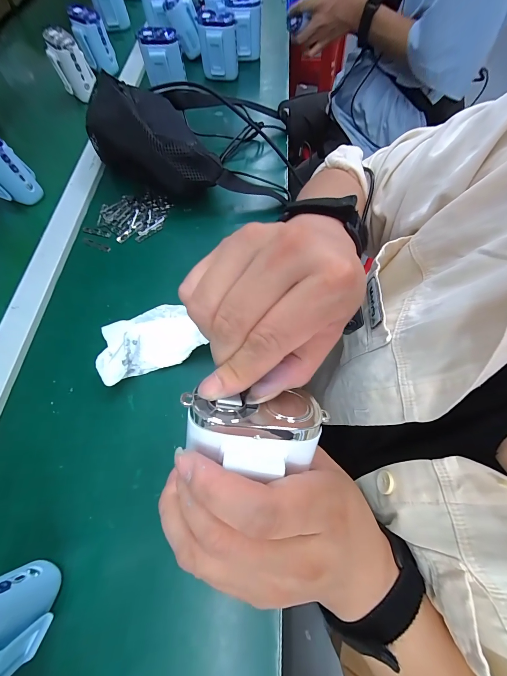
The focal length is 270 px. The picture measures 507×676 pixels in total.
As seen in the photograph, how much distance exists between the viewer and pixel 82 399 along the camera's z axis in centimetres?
28.9

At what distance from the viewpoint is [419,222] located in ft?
0.706

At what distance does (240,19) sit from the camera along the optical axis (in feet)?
1.630

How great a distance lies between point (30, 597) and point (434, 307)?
1.149 feet

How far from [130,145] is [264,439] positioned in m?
0.393

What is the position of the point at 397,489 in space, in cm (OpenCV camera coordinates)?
(9.5, 10.0, 18.0)

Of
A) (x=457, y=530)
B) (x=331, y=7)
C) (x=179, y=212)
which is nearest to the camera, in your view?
(x=457, y=530)

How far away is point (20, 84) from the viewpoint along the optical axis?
696 mm

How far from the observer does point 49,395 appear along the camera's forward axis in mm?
292

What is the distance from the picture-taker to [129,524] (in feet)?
0.805

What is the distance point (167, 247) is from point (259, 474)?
34.6 centimetres

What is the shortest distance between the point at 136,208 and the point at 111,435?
1.032 feet

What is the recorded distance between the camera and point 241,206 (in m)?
0.401

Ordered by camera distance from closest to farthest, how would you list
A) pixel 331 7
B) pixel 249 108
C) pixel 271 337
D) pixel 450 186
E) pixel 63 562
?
pixel 271 337 → pixel 450 186 → pixel 63 562 → pixel 249 108 → pixel 331 7

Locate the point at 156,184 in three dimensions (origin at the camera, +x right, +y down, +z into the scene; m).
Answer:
(-0.137, -0.217, 0.383)

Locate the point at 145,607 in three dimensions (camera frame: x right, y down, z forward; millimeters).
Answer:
(-89, 221, 223)

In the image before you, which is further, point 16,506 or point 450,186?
point 16,506

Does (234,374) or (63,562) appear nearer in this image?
(234,374)

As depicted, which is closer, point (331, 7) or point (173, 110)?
point (173, 110)

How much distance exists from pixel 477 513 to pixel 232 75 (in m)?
0.744

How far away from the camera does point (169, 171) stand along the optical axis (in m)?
0.353

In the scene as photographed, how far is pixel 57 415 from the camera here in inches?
11.19

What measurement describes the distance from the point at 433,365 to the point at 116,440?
0.931 ft
